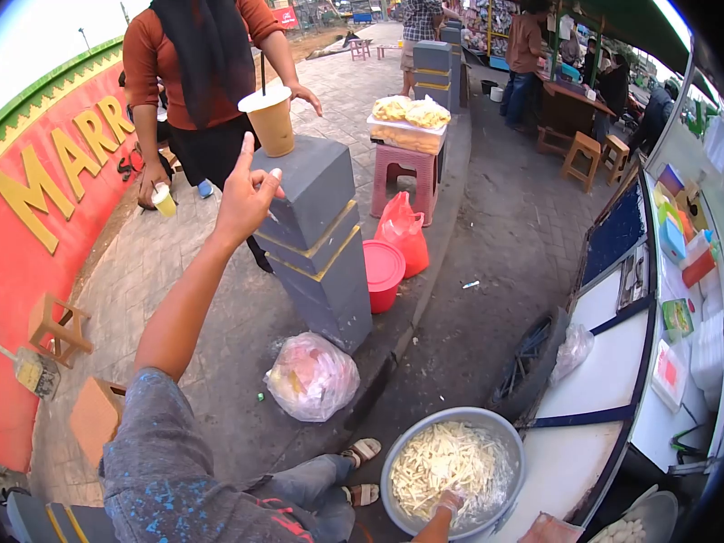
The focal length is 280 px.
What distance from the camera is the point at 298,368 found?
989mm

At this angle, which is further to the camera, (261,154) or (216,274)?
(261,154)

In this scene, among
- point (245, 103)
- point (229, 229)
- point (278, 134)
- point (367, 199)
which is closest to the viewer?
point (229, 229)

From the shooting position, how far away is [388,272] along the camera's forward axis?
42.76 inches

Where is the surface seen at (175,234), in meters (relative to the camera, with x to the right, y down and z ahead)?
(-1.345, -0.273, 1.671)

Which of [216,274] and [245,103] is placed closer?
[216,274]

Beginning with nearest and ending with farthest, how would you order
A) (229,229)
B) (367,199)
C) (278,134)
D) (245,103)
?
(229,229)
(245,103)
(278,134)
(367,199)

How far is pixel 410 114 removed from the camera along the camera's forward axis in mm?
1090

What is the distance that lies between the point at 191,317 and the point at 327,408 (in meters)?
0.739

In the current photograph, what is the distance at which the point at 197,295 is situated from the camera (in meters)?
0.295

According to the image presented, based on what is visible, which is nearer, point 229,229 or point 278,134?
point 229,229

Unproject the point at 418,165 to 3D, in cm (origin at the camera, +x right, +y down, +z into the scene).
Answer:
(27.8, -50.5, 124.8)

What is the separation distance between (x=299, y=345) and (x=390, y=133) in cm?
101.9

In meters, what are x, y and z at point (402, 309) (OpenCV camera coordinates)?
(0.184, 0.171, 1.251)

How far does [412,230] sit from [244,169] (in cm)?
84.4

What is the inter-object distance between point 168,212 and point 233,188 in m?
0.720

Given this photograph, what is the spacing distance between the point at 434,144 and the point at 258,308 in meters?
1.154

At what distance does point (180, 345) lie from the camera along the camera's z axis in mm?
294

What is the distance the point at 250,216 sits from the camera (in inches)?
12.21

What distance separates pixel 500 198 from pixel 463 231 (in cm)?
56.8

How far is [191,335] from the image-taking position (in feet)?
1.025

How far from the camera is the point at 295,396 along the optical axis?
98.8cm

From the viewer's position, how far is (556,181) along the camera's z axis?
206.3 centimetres
